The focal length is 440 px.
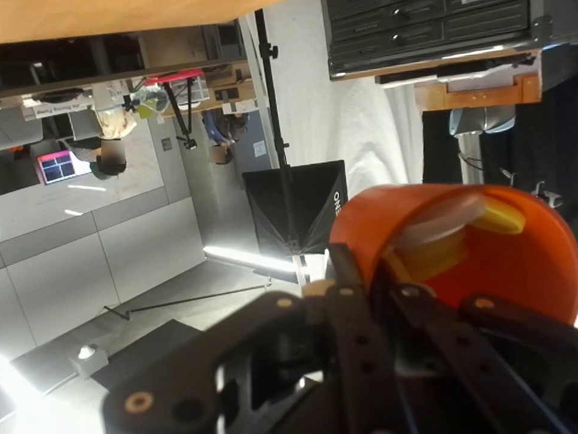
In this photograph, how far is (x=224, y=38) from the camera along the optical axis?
3.006 meters

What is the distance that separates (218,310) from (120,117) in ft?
9.797

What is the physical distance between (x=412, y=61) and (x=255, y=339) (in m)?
1.417

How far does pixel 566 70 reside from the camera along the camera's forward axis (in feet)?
6.221

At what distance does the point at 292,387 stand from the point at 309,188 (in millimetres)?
1454

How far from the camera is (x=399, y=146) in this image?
224.7cm

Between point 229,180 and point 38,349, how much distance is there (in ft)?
9.519

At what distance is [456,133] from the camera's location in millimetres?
1901

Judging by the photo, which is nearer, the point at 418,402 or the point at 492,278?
the point at 418,402

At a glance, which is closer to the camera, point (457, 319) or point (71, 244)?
point (457, 319)

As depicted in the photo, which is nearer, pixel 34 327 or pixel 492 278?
pixel 492 278

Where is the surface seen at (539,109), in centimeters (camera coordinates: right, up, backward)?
(129.9, 55.9, -236.3)

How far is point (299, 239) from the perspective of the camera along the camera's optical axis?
161.3cm

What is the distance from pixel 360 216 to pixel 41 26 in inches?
18.47

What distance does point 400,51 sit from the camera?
4.575 ft

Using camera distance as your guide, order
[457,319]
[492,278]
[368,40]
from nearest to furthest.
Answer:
[457,319], [492,278], [368,40]

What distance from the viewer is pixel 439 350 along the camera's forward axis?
96 millimetres

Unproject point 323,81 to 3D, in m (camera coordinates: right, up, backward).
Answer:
(0.137, 0.546, -1.787)

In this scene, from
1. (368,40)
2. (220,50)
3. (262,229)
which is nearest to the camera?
(368,40)

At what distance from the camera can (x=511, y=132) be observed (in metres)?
2.395

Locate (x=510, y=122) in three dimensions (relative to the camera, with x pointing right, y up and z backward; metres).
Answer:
(0.901, 0.387, -1.851)

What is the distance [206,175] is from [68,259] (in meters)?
1.846

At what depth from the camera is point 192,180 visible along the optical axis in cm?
559.3
